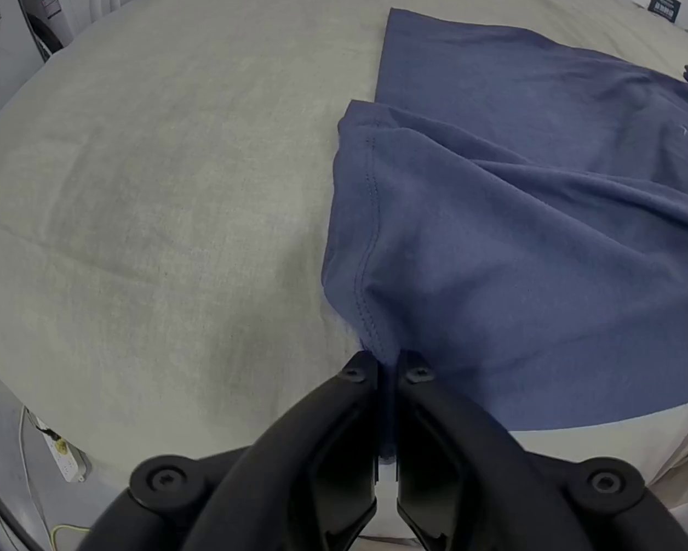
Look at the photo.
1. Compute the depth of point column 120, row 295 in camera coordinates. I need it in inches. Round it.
About 5 inches
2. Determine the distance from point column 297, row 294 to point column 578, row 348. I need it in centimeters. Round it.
About 12 centimeters
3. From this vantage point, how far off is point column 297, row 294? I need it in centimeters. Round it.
About 13 centimeters
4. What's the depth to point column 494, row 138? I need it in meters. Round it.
About 0.15 meters
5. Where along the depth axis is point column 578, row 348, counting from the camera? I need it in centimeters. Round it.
About 11 centimeters
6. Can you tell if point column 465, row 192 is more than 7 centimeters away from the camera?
Yep
